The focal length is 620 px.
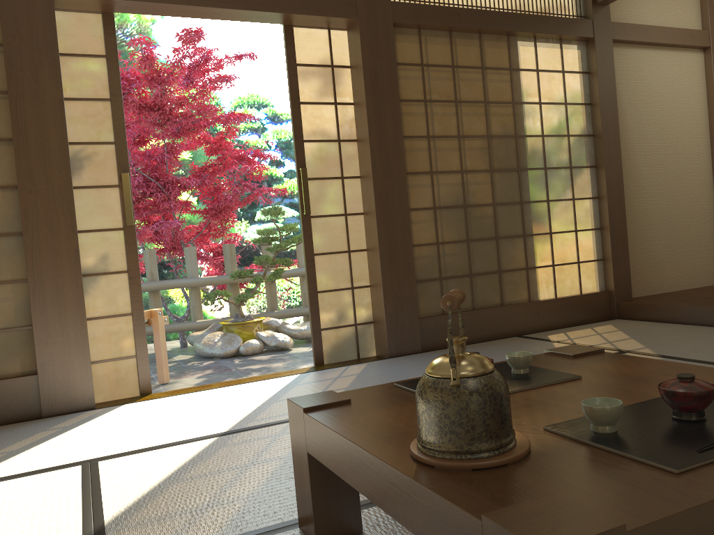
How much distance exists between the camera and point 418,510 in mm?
1016

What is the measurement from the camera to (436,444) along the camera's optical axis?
3.54 ft

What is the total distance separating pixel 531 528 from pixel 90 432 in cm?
253

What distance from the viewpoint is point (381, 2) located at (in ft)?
13.4

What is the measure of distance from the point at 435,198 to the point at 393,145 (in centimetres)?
51

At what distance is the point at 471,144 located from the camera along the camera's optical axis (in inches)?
176

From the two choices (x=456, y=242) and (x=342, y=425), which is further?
(x=456, y=242)

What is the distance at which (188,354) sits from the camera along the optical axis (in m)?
5.78

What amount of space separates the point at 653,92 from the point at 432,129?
2214mm

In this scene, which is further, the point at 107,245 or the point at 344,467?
the point at 107,245

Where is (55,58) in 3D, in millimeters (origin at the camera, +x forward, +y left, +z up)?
(3282, 1601, 1108)

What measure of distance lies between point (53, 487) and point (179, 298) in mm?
7823

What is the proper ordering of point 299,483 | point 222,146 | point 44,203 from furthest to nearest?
point 222,146, point 44,203, point 299,483

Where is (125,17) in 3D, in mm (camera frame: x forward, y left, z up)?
(9465, 3549, 3837)

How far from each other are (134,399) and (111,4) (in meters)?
2.23

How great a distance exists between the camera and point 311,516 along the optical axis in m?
1.54

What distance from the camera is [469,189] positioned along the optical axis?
447 centimetres

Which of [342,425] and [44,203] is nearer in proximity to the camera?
[342,425]

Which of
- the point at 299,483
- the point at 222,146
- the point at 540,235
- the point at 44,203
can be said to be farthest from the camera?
the point at 222,146

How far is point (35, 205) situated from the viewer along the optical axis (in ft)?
10.6

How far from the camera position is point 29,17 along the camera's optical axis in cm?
323

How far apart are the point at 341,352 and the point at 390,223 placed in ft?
3.03

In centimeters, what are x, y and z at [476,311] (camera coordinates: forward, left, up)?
(442, -85, -31)
